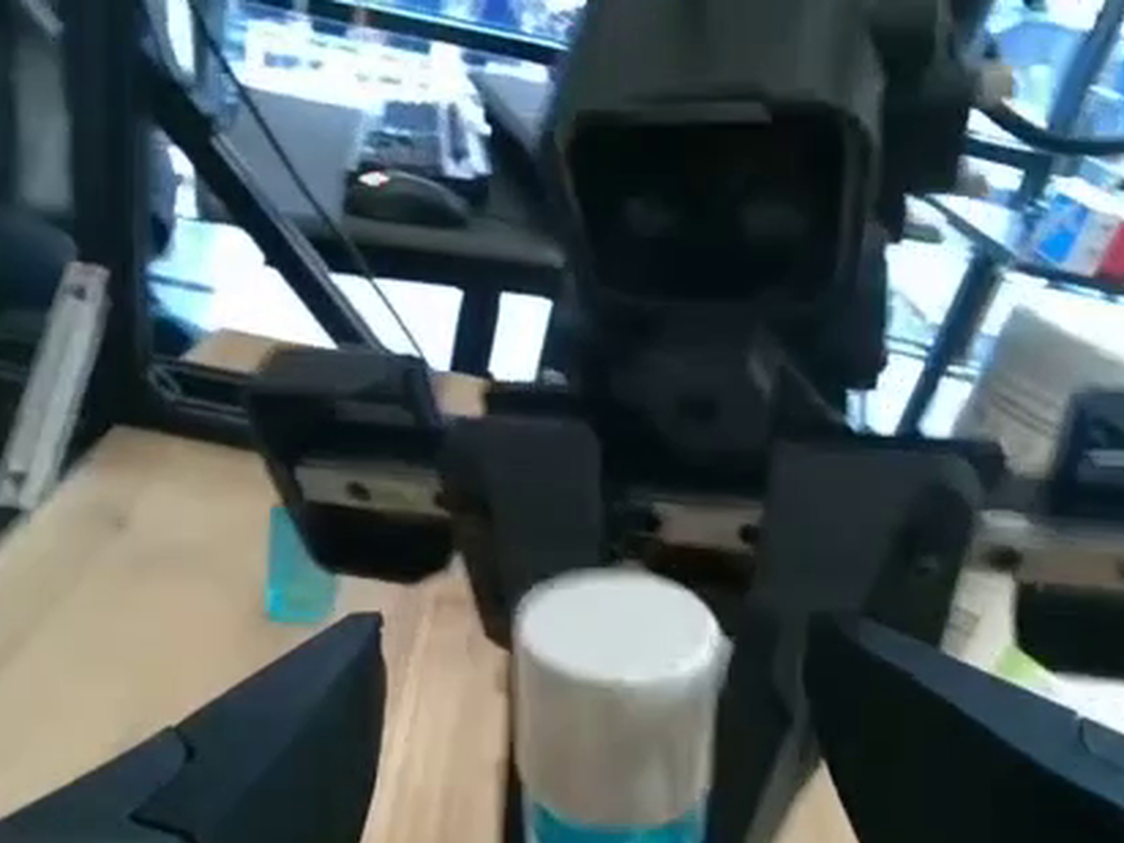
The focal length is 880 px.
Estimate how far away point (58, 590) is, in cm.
44.2
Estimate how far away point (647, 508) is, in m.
0.165
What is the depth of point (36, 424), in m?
0.505
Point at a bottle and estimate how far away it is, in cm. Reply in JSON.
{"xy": [612, 817], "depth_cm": 9.5}
